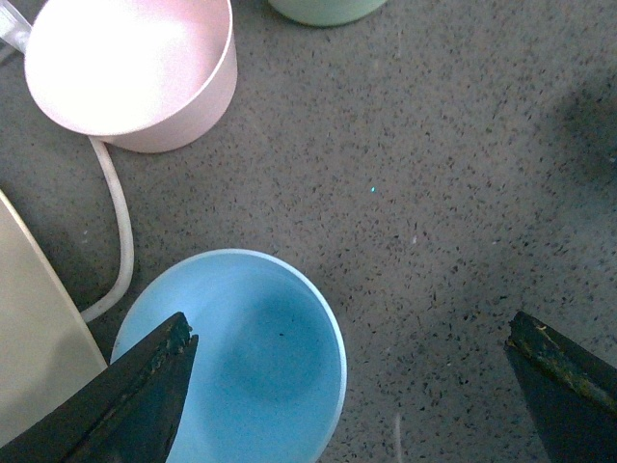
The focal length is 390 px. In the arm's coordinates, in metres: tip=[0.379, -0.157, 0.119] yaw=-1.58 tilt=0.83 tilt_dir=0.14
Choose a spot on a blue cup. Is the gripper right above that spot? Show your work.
Blue cup: at (266, 394)
Going straight down, the gripper lands at: (351, 336)
Offset right in the picture ≈ -0.042 m
Offset up in the picture ≈ -0.029 m
Picture right, in the arm's axes = (cos(yaw), sin(yaw)) = (cos(-1.58), sin(-1.58)) = (-0.009, -1.000)
Picture up, in the arm's axes = (-sin(yaw), cos(yaw)) = (1.000, -0.009)
Move = offset right · picture right + offset up · picture up = -0.042 · (-0.009, -1.000) + (-0.029) · (1.000, -0.009) = (-0.029, 0.042) m
New position = tip + move = (0.379, -0.157) + (-0.029, 0.042) = (0.350, -0.115) m
Length of the move = √((-0.029)² + 0.042²) = 0.051 m
Lined up (within 0.02 m)? 0.051 ≥ 0.02, so no
